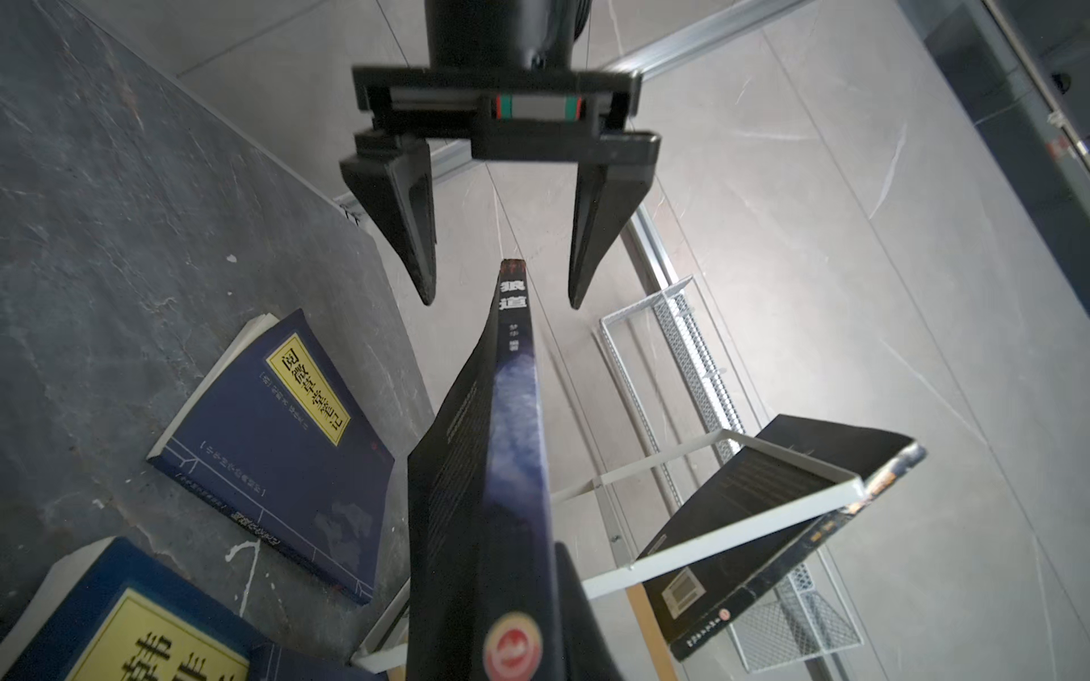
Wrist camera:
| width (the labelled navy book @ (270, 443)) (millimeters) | 129 |
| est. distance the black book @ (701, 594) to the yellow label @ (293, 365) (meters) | 0.336 |
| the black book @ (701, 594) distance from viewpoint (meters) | 0.267 |
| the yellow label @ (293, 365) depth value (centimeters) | 29.0 |
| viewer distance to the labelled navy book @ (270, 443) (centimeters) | 25.9 |
